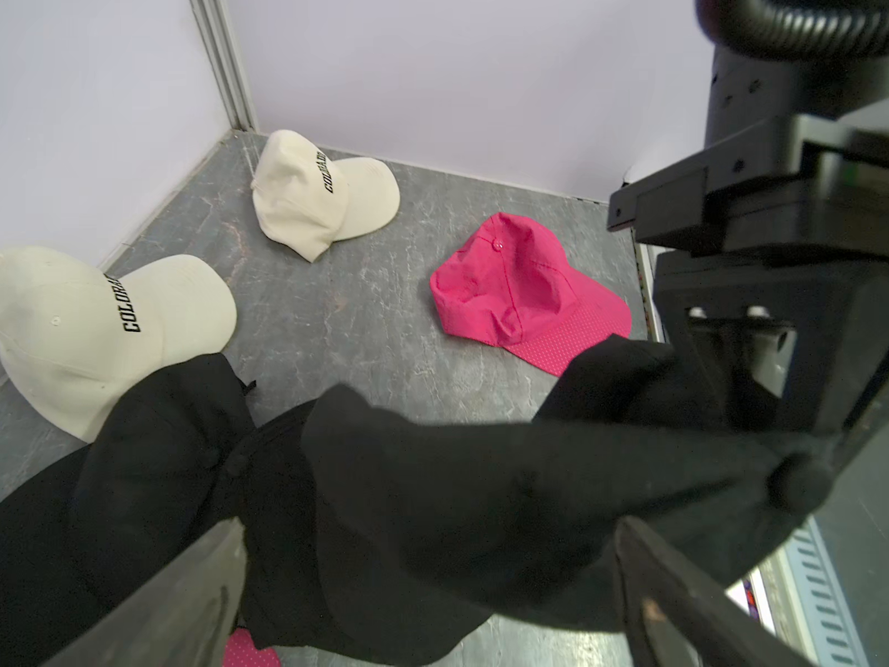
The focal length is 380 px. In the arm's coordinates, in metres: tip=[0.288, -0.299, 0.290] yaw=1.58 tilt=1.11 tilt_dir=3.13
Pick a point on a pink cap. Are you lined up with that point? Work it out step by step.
Pink cap: at (514, 299)
Where the gripper would land if lowered straight down: (408, 600)
Error right in the image ≈ 0.133 m
Error up in the image ≈ 0.302 m
Image right, in the arm's axes = (cos(yaw), sin(yaw)) = (cos(1.58), sin(1.58)) = (-0.009, 1.000)
Image up, in the arm's axes = (-sin(yaw), cos(yaw)) = (-1.000, -0.009)
Move = error right × image right + error up × image up = 0.133 × (-0.009, 1.000) + 0.302 × (-1.000, -0.009) = (-0.303, 0.130) m
Goal = tip + move = (0.288, -0.299) + (-0.303, 0.130) = (-0.015, -0.169) m
Distance to move = √((-0.303)² + 0.130²) = 0.330 m
Lined up (within 0.02 m)? 0.330 ≥ 0.02, so no
